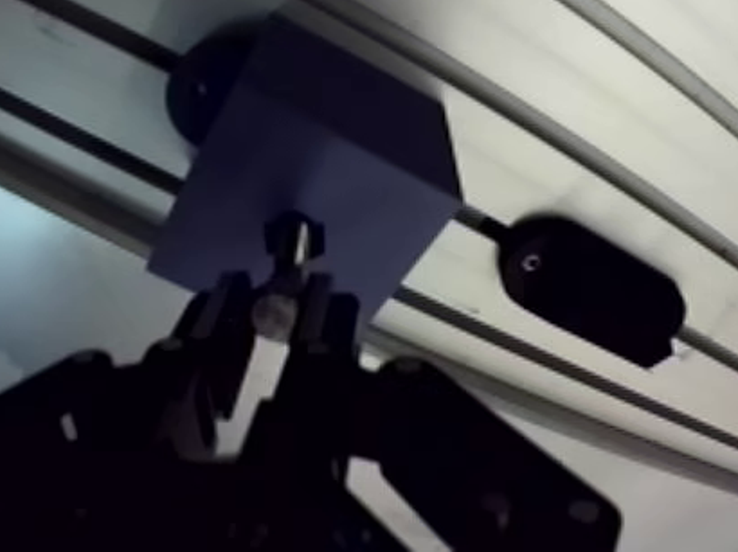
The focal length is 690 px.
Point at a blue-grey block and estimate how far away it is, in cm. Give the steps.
Location: (326, 144)
Endpoints: (206, 138), (420, 253)
Size in pixels = √((420 - 206)² + (253 - 138)²) = 243 px
Actual size ≈ 7.3 cm
Distance = focal length · actual size / size in pixels = 690 · 7.3 / 243 = 20.7 cm
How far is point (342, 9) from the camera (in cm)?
24.5
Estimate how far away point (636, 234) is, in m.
0.298
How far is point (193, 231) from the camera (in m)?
0.206
